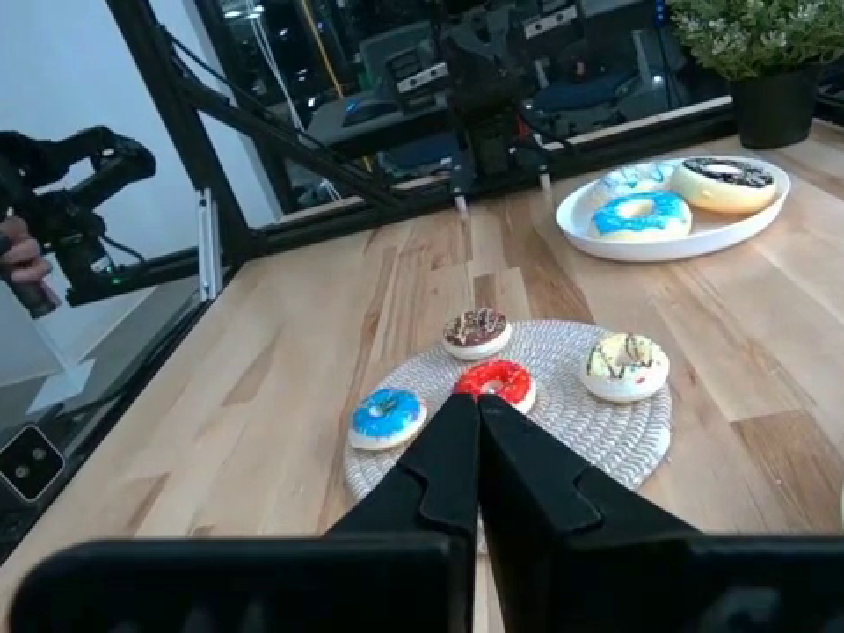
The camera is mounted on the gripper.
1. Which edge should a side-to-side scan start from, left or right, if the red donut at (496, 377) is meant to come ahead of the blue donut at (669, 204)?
left
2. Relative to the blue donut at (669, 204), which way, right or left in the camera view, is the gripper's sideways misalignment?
left
